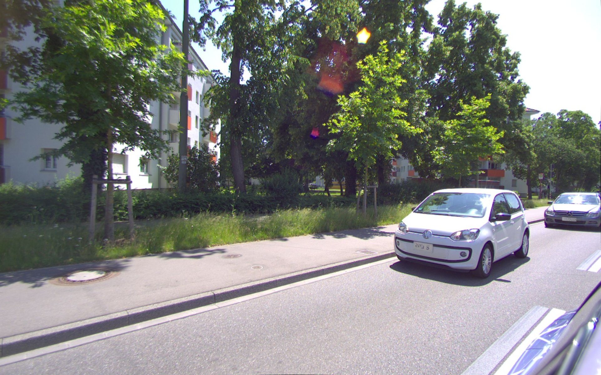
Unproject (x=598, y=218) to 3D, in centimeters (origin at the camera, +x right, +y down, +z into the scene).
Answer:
(1124, 126, 1155)

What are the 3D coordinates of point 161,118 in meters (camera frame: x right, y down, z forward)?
(-11.22, -5.23, 25.87)

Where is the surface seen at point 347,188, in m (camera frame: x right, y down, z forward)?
(3.65, 0.30, 21.97)

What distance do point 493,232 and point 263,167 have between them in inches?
2601

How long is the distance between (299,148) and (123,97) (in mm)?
13756

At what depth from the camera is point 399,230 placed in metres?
6.02

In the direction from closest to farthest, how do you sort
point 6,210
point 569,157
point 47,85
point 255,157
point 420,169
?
point 47,85, point 6,210, point 420,169, point 569,157, point 255,157

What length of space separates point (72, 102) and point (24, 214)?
14.4 feet

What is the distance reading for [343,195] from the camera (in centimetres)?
1667

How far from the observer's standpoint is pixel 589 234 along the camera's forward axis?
412 inches

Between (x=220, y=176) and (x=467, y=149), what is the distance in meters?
12.6

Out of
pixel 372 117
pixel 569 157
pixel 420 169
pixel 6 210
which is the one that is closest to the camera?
pixel 6 210

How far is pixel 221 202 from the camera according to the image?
11.7 meters

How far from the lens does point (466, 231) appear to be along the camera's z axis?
17.1ft

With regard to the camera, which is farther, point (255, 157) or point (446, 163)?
point (255, 157)

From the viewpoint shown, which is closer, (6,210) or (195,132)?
(6,210)

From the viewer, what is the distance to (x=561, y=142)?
37883 mm

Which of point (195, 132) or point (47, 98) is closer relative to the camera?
point (47, 98)

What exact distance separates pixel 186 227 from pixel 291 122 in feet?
57.3

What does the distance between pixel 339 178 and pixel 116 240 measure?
24113mm

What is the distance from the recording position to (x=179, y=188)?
448 inches

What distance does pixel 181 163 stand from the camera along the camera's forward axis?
12.9 metres

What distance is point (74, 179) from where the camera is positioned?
1133 centimetres
